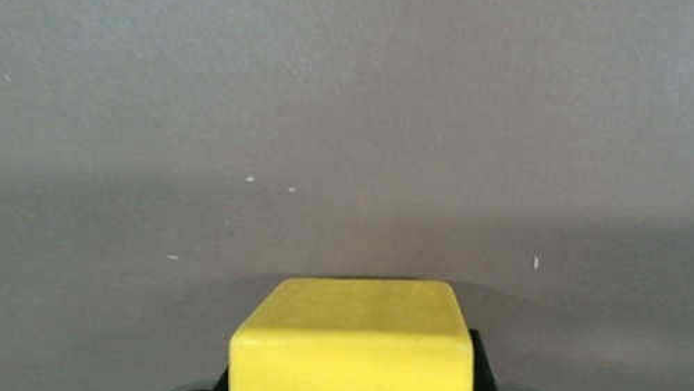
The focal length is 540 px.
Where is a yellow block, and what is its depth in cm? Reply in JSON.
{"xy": [351, 363], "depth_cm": 10.6}
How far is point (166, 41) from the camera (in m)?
0.162
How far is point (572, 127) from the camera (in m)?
0.160
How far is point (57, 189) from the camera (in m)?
0.167
